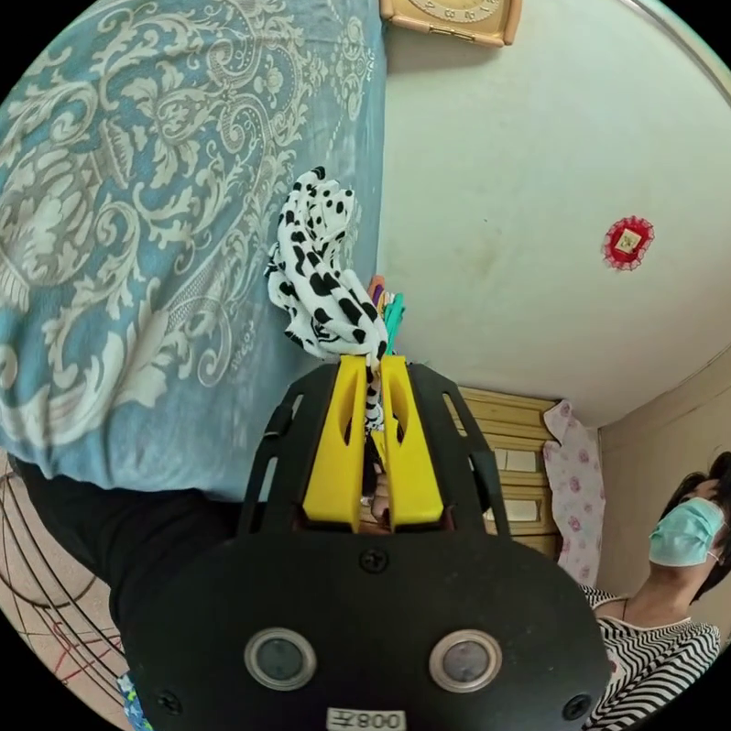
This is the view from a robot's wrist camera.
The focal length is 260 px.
Query: As seen in the photo, which lies farther from the camera: point (169, 442) or point (287, 563)?
Result: Point (169, 442) lies farther out.
Query: Which is at less depth: point (240, 276) or point (435, 304)?
Result: The closer one is point (240, 276).
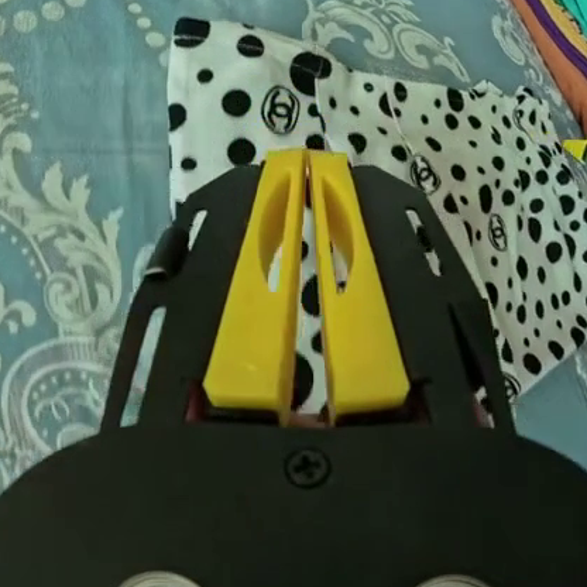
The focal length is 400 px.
Query: As seen in the photo, which lies farther from the camera: point (575, 213) or point (37, 67)?
Result: Point (575, 213) lies farther out.
Query: Which is at less depth: point (429, 131) or point (44, 253)?
Result: The closer one is point (44, 253).
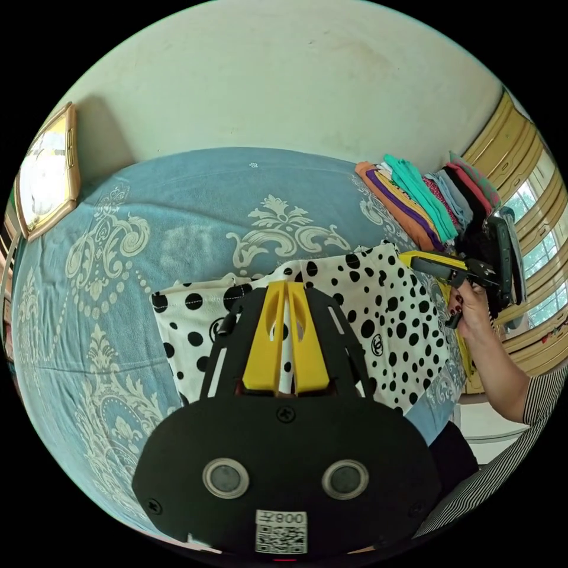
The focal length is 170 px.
Query: As seen in the photo, which lies farther from the camera: point (395, 232) or point (249, 223)?
Result: Point (395, 232) lies farther out.
Query: Which is at less depth: point (345, 146) or point (219, 278)?
Result: The closer one is point (219, 278).
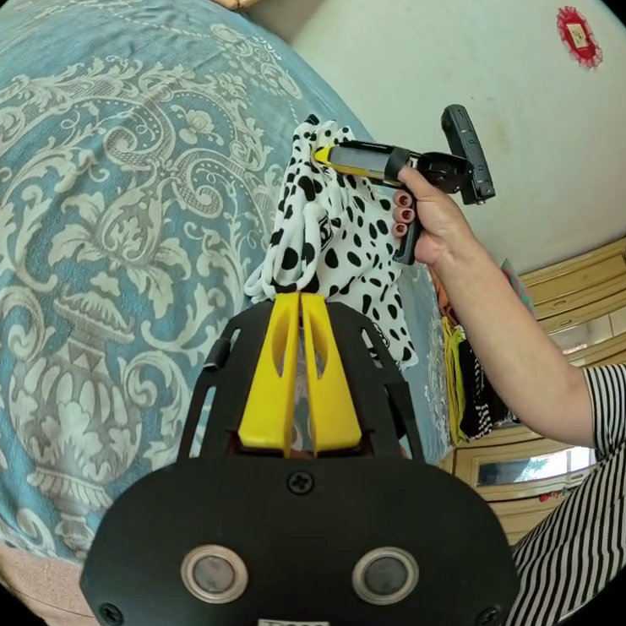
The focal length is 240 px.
Query: As seen in the photo, which lies farther from the camera: point (214, 318) or point (227, 407)?
Result: Point (214, 318) lies farther out.
Query: Which is at less depth: point (125, 417) or point (188, 166)?
Result: The closer one is point (125, 417).
